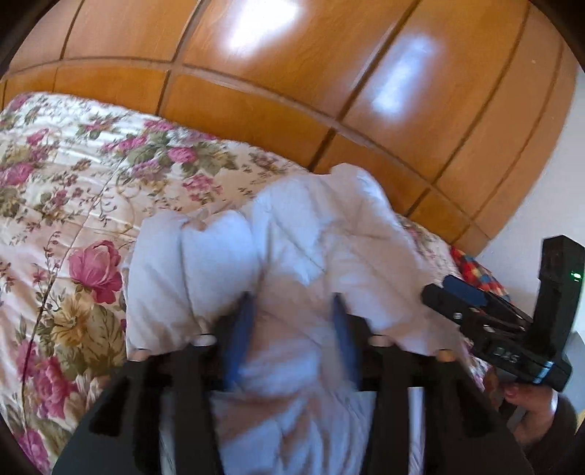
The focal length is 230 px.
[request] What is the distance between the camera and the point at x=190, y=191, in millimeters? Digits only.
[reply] 283
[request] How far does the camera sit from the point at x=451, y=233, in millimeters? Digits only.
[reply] 811
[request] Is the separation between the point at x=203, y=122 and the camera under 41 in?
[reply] yes
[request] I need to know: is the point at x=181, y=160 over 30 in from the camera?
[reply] no
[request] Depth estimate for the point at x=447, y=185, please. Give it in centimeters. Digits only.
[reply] 63.2
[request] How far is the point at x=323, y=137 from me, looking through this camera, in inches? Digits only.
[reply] 19.4
